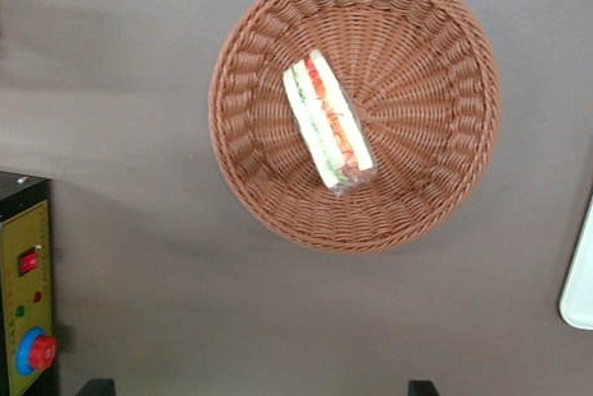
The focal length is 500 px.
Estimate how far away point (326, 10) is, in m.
0.508
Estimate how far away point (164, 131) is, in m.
0.572
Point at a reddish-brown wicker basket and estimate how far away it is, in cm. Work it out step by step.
Position in the image: (405, 47)
Endpoints: (209, 105), (498, 105)
Size in the image = 498 − 209 = 289 px
Actual size ≈ 28.9 cm
Depth = focal length × actual size / size in the image = 500 × 28.9 / 289 = 50.0 cm
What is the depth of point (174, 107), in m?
0.563
